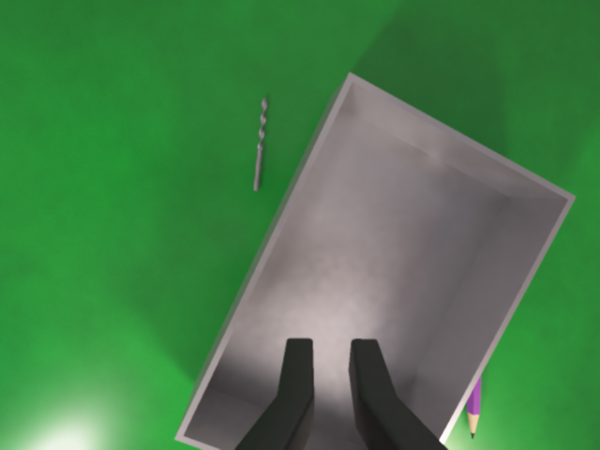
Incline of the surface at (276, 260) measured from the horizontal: 0 deg
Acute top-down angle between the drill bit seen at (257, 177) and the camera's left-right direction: 83 deg
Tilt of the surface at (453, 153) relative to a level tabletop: 90 deg
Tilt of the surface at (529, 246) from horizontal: 90 deg
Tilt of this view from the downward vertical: 9 deg
